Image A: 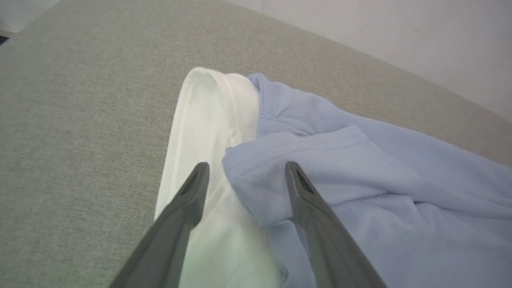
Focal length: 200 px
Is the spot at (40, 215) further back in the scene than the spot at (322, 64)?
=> No
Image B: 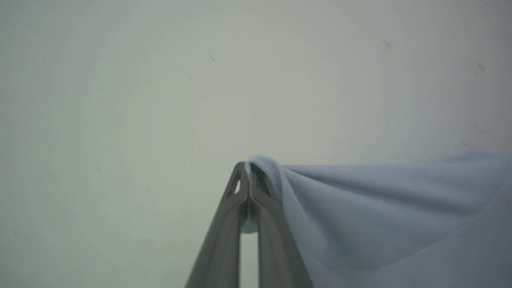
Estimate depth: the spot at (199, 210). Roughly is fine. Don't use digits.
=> Twenty-nine centimetres
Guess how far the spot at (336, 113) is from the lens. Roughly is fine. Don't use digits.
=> Twenty-five centimetres
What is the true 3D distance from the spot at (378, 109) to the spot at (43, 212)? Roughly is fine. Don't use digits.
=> Fifty-five centimetres
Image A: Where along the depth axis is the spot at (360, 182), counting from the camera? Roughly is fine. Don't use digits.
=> Fifteen centimetres
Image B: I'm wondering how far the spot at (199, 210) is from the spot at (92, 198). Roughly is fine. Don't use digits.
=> Seventeen centimetres
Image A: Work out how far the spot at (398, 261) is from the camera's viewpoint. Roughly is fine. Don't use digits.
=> Fourteen centimetres
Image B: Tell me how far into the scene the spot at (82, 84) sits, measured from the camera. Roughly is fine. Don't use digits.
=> Twenty-eight centimetres
